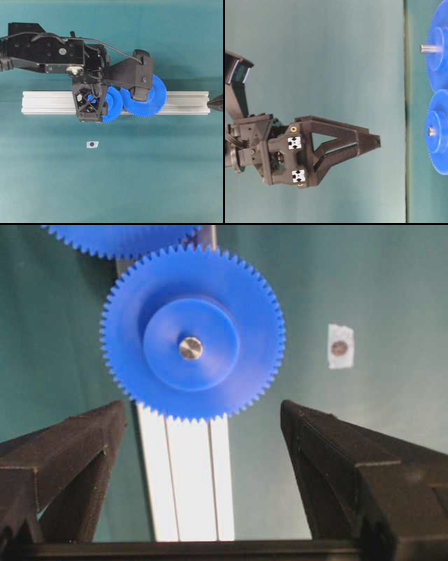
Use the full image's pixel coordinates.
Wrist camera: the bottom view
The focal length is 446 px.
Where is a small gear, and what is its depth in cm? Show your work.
Location: (192, 340)
Edge pixels: (101, 324), (285, 341)
Size in the image = √((285 - 101)² + (341 - 324)²) = 185 px
Actual size ≈ 10.1 cm
Distance from the camera = focal length · actual size / size in the image = 446 · 10.1 / 185 = 24.3 cm
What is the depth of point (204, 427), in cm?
31.2
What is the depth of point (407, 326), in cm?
31.1
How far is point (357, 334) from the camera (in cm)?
31.4
